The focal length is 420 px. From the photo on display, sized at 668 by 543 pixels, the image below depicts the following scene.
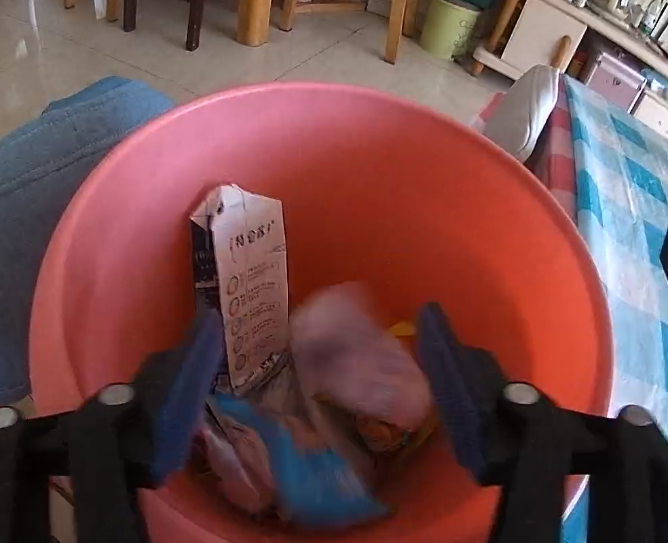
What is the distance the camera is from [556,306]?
0.586 feet

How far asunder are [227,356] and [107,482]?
189mm

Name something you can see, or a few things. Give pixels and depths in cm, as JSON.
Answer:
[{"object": "blue printed packet", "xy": [318, 470], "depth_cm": 20.9}, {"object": "blurred pale purple crinkly wrapper", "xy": [358, 355], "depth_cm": 23.7}]

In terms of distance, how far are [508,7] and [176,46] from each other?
4.019ft

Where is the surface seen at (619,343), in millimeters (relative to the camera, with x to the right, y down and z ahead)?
(170, 50, 205)

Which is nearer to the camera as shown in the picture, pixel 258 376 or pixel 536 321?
pixel 536 321

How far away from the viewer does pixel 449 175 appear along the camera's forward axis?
0.218 metres

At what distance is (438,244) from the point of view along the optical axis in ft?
0.796

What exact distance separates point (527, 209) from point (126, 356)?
20.1 cm

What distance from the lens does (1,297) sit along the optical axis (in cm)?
16.8

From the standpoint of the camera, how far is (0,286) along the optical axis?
0.167 m

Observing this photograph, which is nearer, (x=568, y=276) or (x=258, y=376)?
(x=568, y=276)

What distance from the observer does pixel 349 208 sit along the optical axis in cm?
24.9

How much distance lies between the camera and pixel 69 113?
204mm

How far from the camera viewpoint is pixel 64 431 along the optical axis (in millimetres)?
70

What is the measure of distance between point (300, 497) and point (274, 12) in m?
1.647

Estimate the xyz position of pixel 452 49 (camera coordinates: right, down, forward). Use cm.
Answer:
(49.8, -88.6, 147.8)

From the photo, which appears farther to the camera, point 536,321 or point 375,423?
point 375,423
